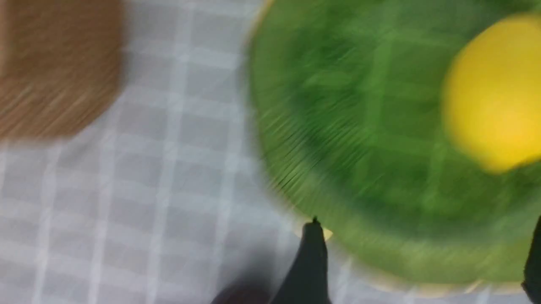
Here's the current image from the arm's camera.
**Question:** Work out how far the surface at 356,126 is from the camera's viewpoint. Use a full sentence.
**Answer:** The distance from the camera to the surface at 356,126 is 27.5 cm.

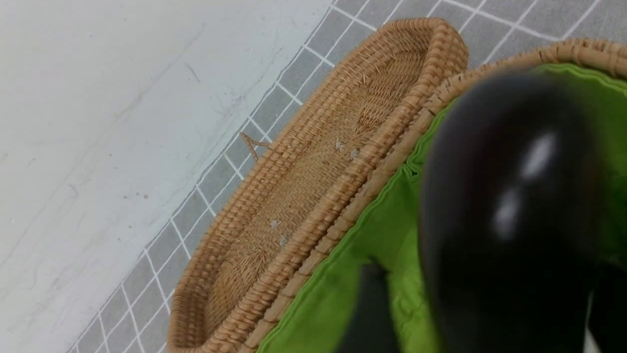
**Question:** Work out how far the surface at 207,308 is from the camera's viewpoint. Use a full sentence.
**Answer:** The distance from the camera to the surface at 207,308 is 34.5 cm.

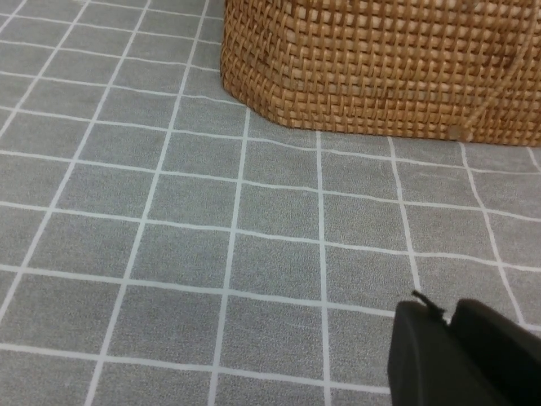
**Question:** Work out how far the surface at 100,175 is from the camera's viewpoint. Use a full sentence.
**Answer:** The distance from the camera to the surface at 100,175 is 28.3 cm.

